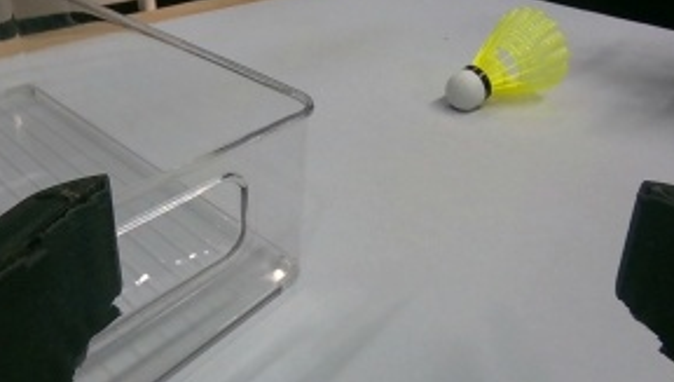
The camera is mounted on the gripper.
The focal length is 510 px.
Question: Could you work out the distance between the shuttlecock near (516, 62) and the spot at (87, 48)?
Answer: 27.0 cm

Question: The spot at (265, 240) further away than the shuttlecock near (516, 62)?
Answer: no

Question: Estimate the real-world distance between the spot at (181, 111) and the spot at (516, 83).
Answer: 23.8 cm

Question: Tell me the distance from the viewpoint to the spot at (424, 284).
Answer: 21.7 cm

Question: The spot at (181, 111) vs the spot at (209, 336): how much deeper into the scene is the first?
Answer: 4.4 cm

